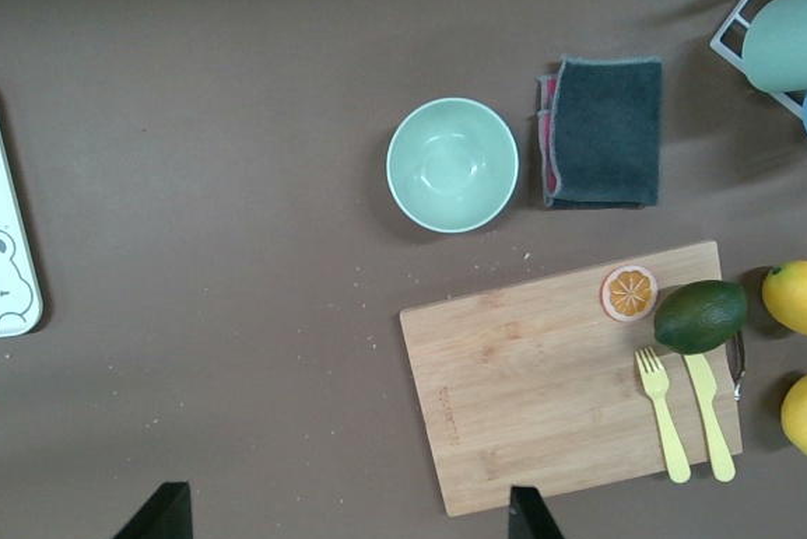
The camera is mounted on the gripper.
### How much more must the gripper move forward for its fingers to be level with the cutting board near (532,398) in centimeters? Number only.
39.6

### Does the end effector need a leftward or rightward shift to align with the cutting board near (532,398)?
right

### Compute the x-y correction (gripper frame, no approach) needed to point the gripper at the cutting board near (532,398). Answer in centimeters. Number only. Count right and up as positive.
(16.3, -8.8)

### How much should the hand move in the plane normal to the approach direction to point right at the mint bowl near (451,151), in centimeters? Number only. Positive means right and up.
(7.2, 16.2)

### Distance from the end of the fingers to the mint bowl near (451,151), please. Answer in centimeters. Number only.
41.9

